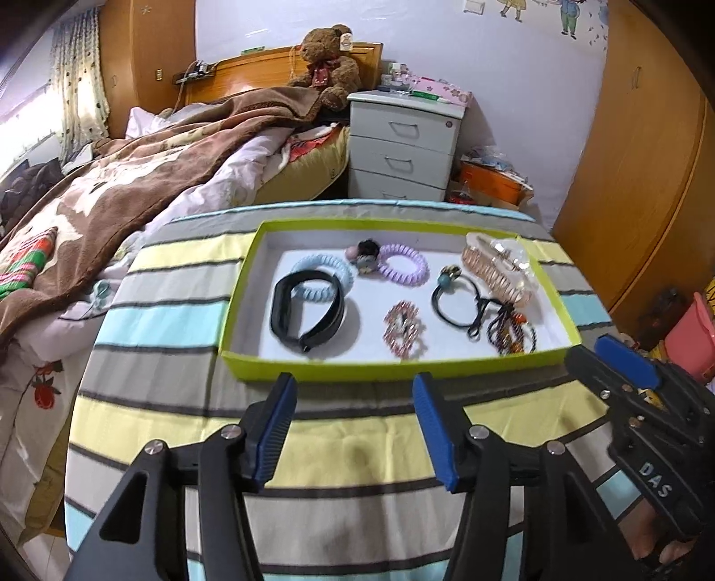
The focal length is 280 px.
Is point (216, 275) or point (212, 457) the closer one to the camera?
point (212, 457)

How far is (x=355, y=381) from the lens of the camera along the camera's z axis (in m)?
0.179

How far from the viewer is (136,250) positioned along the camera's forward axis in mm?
360

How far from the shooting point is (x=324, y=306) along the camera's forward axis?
22.0 centimetres

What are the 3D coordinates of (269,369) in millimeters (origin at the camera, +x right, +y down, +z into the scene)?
(-52, 38, 161)

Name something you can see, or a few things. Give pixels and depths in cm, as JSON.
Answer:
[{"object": "striped worktop", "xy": [340, 443], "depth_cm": 15.5}]

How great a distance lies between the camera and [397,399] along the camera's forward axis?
0.175 m

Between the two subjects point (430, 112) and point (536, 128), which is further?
point (536, 128)

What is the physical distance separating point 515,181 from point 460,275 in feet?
3.431

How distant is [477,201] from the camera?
1.032 metres

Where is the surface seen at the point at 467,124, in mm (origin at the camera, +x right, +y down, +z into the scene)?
(535, -863, 1003)

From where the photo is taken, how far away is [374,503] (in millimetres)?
131

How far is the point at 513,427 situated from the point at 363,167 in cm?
99.9

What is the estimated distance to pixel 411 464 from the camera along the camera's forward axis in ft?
0.482

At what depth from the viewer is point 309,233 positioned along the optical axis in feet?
0.847

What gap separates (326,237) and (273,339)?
0.386ft

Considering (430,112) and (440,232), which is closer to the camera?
(440,232)

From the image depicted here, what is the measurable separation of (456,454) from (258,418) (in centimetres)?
6.6
